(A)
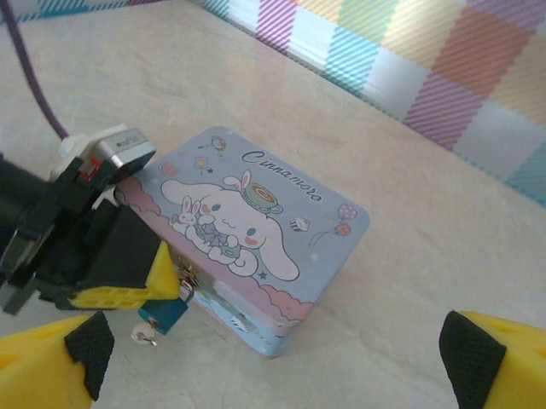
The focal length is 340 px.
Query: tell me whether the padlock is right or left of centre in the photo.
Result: left
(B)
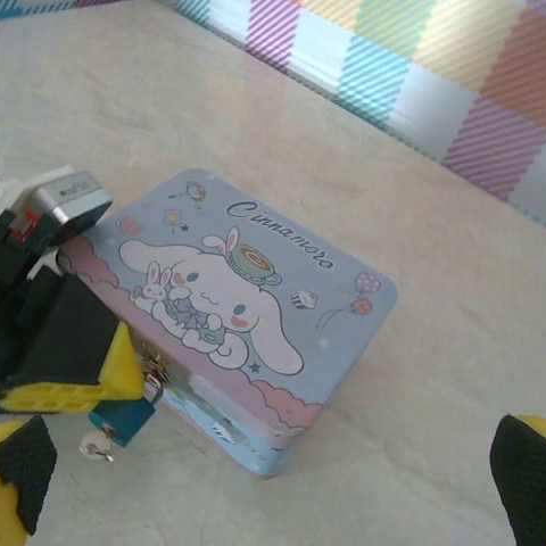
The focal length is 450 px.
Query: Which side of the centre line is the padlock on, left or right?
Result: left
